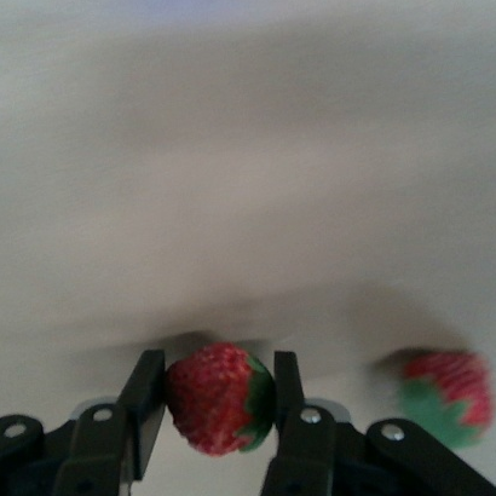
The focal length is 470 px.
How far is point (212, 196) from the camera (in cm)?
14.7
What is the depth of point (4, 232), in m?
0.144
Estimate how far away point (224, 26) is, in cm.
13.1
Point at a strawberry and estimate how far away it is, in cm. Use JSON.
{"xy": [218, 387], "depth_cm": 13.3}
